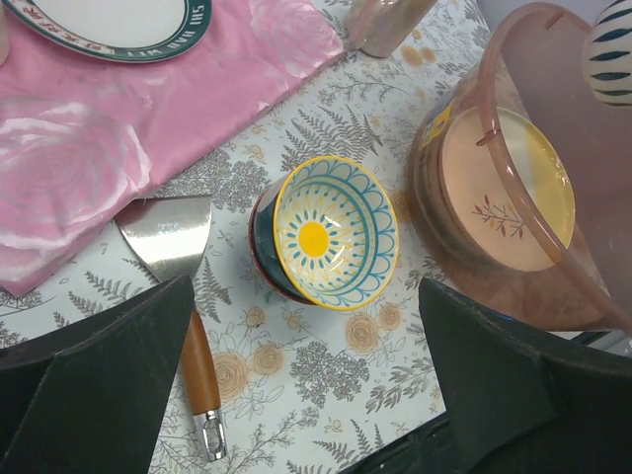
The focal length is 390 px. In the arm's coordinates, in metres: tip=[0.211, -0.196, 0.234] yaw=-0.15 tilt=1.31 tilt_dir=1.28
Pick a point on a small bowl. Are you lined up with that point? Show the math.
Small bowl: pixel (337, 234)
Spot straight below the gripper: (194, 346)
Offset right in the picture ≈ 0.108 m
Offset up in the picture ≈ 0.102 m
Picture right, in the arm's axes = (cos(yaw), sin(yaw)) = (cos(-0.15), sin(-0.15)) = (0.989, -0.149)
Picture up, in the arm's axes = (-sin(yaw), cos(yaw)) = (0.149, 0.989)
Move = offset right × picture right + offset up × picture up = 0.108 × (0.989, -0.149) + 0.102 × (0.149, 0.989) = (0.122, 0.085) m
Goal = tip + move = (0.211, -0.196) + (0.122, 0.085) = (0.333, -0.111) m
Length of the move = √(0.122² + 0.085²) = 0.149 m
Lined up (within 0.02 m)? 0.149 ≥ 0.02, so no
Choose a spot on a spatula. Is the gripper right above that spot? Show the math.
Spatula: pixel (165, 231)
Spot straight below the gripper: (194, 346)
Offset right in the picture ≈ -0.034 m
Offset up in the picture ≈ 0.098 m
Picture right, in the arm's axes = (cos(yaw), sin(yaw)) = (cos(-0.15), sin(-0.15)) = (0.989, -0.149)
Picture up, in the arm's axes = (-sin(yaw), cos(yaw)) = (0.149, 0.989)
Move = offset right × picture right + offset up × picture up = -0.034 × (0.989, -0.149) + 0.098 × (0.149, 0.989) = (-0.019, 0.102) m
Goal = tip + move = (0.211, -0.196) + (-0.019, 0.102) = (0.192, -0.094) m
Length of the move = √((-0.019)² + 0.102²) = 0.104 m
Lined up (within 0.02 m)? 0.104 ≥ 0.02, so no
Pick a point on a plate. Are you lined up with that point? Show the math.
Plate: pixel (130, 30)
Spot straight below the gripper: (194, 346)
Offset right in the picture ≈ -0.099 m
Offset up in the picture ≈ 0.298 m
Picture right, in the arm's axes = (cos(yaw), sin(yaw)) = (cos(-0.15), sin(-0.15)) = (0.989, -0.149)
Picture up, in the arm's axes = (-sin(yaw), cos(yaw)) = (0.149, 0.989)
Move = offset right × picture right + offset up × picture up = -0.099 × (0.989, -0.149) + 0.298 × (0.149, 0.989) = (-0.054, 0.309) m
Goal = tip + move = (0.211, -0.196) + (-0.054, 0.309) = (0.157, 0.113) m
Length of the move = √((-0.054)² + 0.309²) = 0.314 m
Lined up (within 0.02 m)? 0.314 ≥ 0.02, so no
